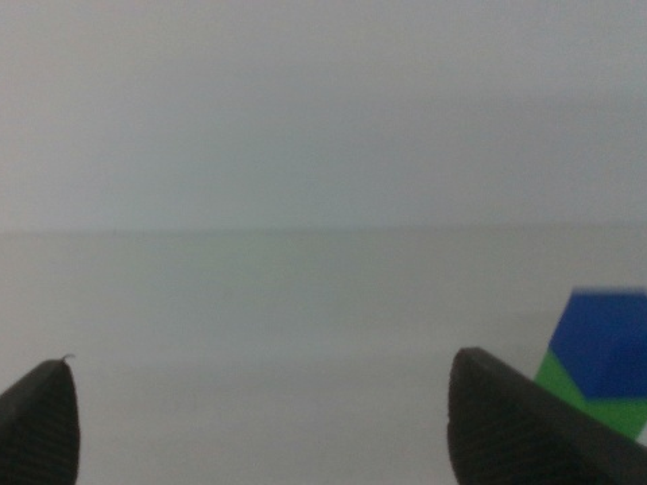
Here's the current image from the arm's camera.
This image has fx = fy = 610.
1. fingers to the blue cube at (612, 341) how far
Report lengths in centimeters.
32.1 centimeters
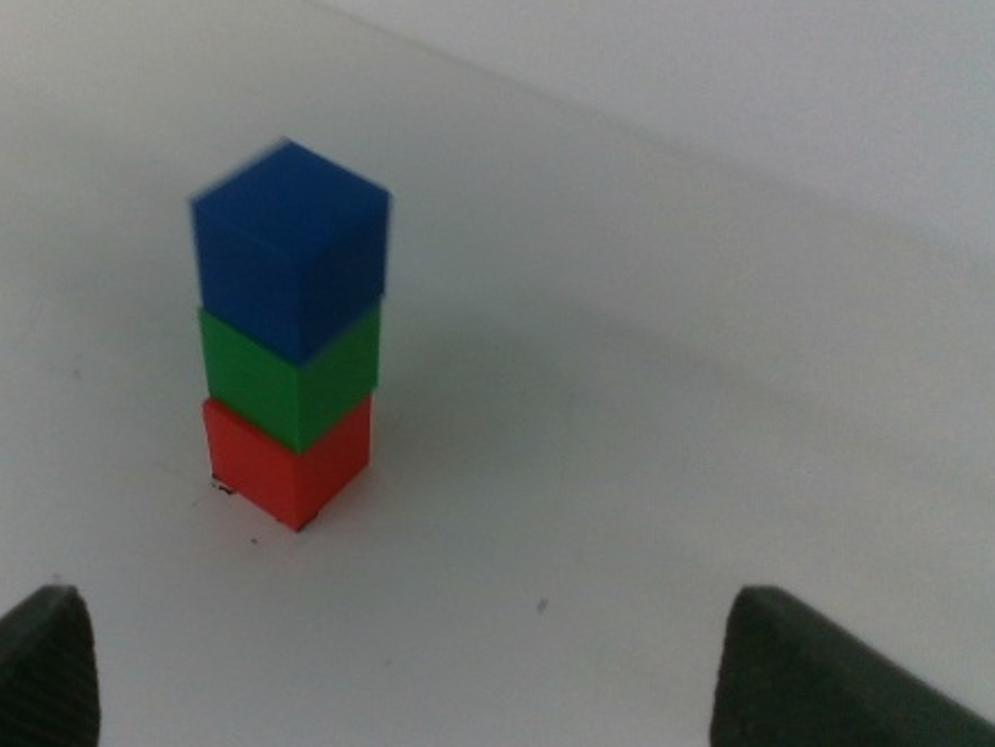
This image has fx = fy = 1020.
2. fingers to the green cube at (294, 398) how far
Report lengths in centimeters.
25.8 centimeters
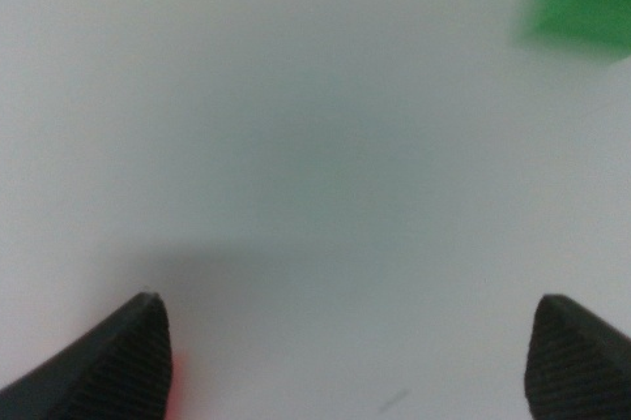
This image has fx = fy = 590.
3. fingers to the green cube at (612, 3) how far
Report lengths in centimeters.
18.4 centimeters
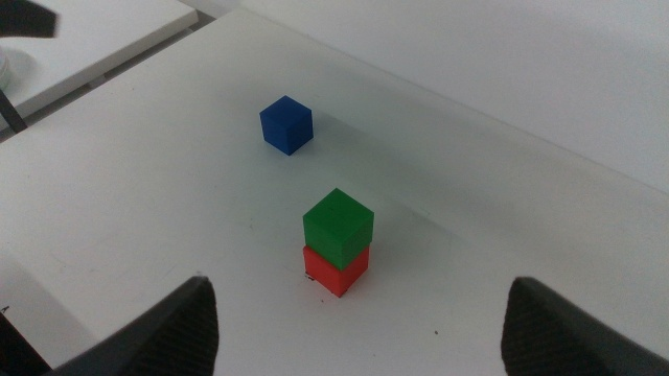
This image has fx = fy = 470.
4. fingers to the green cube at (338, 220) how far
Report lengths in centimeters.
33.2 centimeters
